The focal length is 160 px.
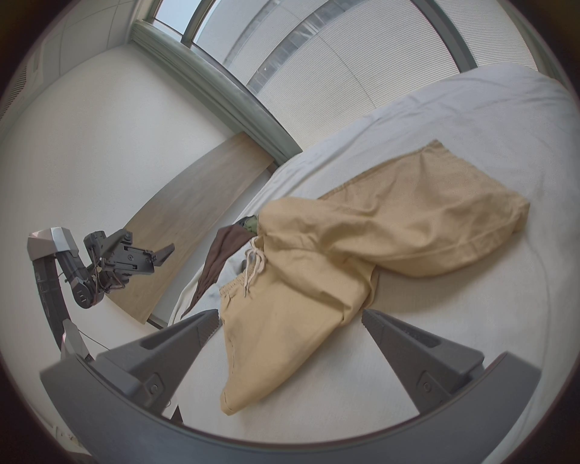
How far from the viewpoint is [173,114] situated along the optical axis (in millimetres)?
876

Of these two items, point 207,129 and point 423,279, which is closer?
point 423,279

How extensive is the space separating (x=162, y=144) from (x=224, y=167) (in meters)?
0.499

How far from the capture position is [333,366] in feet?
0.390

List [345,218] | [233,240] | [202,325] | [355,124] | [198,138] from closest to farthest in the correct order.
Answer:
[202,325]
[345,218]
[233,240]
[355,124]
[198,138]

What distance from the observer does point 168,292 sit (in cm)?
68.3

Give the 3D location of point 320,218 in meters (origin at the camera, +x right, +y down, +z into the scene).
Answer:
(0.036, -0.017, 0.182)

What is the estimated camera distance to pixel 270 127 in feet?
3.557

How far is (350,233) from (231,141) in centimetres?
133.1

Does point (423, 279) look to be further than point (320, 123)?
No

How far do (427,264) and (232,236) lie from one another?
0.504 metres

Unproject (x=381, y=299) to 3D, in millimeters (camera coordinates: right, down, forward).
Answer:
(90, 65, 133)

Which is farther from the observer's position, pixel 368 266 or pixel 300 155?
pixel 300 155

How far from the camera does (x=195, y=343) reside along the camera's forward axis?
6.3cm

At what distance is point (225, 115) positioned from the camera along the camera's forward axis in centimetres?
110.4

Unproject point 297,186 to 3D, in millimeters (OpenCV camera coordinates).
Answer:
(29, -172, 568)

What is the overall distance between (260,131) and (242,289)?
126.2 centimetres

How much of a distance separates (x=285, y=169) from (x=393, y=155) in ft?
2.755

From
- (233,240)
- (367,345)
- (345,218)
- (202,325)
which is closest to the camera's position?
(202,325)

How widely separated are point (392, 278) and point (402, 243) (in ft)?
0.155

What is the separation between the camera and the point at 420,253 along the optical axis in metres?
0.099

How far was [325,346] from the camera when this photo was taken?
0.457ft

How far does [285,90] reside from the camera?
94.4 centimetres
